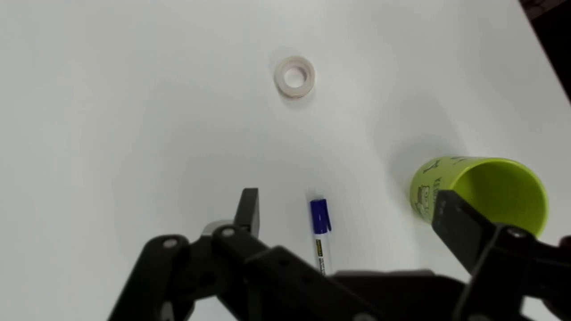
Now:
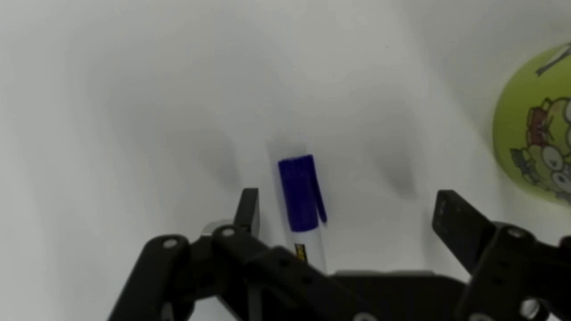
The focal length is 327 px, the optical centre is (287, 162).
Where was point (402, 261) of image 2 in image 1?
[366, 252]
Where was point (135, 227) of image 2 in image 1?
hidden
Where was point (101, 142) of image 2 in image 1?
[228, 187]
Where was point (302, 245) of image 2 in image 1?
[319, 240]
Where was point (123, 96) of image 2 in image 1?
[241, 167]
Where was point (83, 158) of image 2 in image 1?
[219, 194]
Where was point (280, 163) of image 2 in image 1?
[311, 202]
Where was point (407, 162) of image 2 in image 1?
[370, 205]
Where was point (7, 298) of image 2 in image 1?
hidden
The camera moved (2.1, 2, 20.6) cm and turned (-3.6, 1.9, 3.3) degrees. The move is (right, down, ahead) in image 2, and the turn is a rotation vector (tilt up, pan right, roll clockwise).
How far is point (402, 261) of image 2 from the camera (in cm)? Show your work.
Match in image 1: (366, 252)
Lens distortion: small
Corrected for the turn = (366, 252) rotated by (3.6, -1.9, -3.3) degrees = (358, 225)
Parallax in x = 358 - 402 = -44 px
Pixels from centre = 358 - 287 = 71 px
Depth = (focal length * move right - pixels from centre * move ahead) / parallax = (327 * 2.1 - 71 * 20.6) / (-44) = (686.7 - 1462.6) / (-44) = -775.9 / (-44) = 17.6 cm
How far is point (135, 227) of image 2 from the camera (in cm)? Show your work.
Match in image 1: hidden, so can't triangulate
Depth: about 18.4 cm
